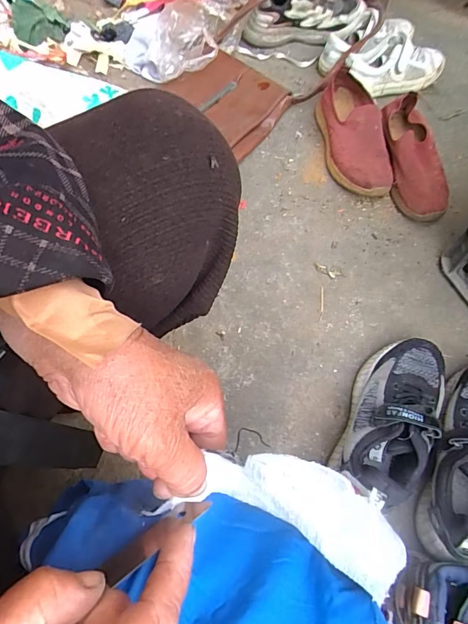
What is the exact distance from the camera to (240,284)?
23.50 inches

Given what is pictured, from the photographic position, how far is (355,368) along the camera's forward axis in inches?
21.35

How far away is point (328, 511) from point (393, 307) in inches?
17.57

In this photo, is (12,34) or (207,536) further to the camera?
(12,34)

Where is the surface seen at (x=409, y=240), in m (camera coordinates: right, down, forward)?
(0.273, -0.111, 0.617)

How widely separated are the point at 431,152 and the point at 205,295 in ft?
1.758

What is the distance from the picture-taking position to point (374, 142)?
61.8 cm

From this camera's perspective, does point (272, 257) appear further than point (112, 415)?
Yes

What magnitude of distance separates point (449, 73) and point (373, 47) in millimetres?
162

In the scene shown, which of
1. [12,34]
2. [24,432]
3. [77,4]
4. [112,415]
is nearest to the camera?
[112,415]

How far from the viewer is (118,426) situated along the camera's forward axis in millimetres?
170

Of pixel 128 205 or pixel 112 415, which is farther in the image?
pixel 128 205

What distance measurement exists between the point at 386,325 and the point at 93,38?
0.815m

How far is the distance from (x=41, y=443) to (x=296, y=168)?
0.577 m

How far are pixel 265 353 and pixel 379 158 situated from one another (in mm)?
356

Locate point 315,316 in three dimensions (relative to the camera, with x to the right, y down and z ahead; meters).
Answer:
(0.118, 0.006, 0.573)

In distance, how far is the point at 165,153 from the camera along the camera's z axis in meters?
0.220

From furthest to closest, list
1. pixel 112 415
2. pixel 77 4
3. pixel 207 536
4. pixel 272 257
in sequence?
1. pixel 77 4
2. pixel 272 257
3. pixel 207 536
4. pixel 112 415

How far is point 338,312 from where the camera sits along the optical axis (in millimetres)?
574

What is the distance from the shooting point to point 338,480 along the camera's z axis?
0.559ft

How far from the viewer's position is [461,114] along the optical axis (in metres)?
0.705

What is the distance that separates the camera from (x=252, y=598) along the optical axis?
191mm

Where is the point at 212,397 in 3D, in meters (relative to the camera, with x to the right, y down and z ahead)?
(-0.011, 0.044, 0.203)
